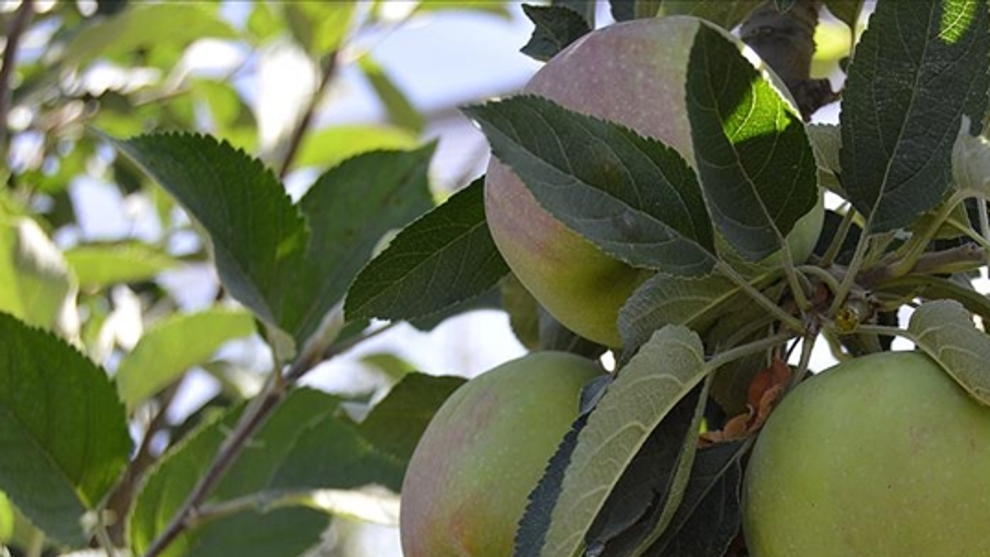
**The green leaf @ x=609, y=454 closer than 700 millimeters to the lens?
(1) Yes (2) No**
(1)

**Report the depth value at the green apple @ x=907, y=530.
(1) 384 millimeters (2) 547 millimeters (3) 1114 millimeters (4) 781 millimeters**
(2)

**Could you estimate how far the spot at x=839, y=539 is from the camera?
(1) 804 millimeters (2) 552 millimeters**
(2)

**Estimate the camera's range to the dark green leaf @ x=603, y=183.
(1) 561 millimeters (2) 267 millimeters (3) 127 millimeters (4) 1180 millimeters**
(1)

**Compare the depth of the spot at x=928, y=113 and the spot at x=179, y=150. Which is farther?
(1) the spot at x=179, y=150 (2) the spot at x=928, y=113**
(1)

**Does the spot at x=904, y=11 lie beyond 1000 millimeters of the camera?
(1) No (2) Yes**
(1)

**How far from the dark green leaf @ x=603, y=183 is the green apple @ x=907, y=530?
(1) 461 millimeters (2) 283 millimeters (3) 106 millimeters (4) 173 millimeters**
(3)

